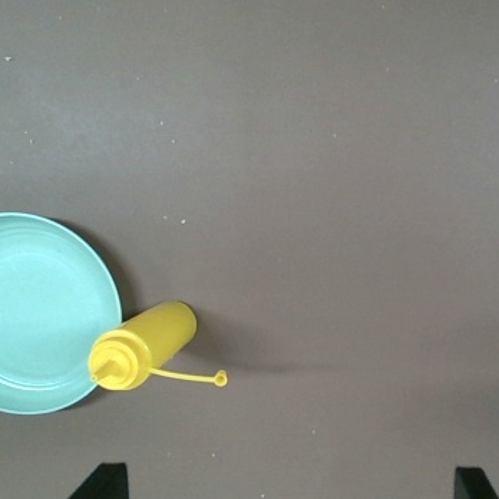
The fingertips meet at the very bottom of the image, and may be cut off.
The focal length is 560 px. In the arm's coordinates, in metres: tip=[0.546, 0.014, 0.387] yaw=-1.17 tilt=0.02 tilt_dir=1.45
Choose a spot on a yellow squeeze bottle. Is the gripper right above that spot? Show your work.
Yellow squeeze bottle: at (131, 353)
Going straight down, the gripper lands at: (325, 296)
Offset right in the picture ≈ -0.139 m
Offset up in the picture ≈ -0.019 m
Picture right, in the arm's axes = (cos(yaw), sin(yaw)) = (cos(-1.17), sin(-1.17)) = (0.390, -0.921)
Picture up, in the arm's axes = (-sin(yaw), cos(yaw)) = (0.921, 0.390)
Move = offset right × picture right + offset up × picture up = -0.139 × (0.390, -0.921) + (-0.019) × (0.921, 0.390) = (-0.072, 0.121) m
Target = tip + move = (0.546, 0.014) + (-0.072, 0.121) = (0.474, 0.135) m
Length of the move = √((-0.072)² + 0.121²) = 0.141 m
Lined up (within 0.02 m)? 0.141 ≥ 0.02, so no
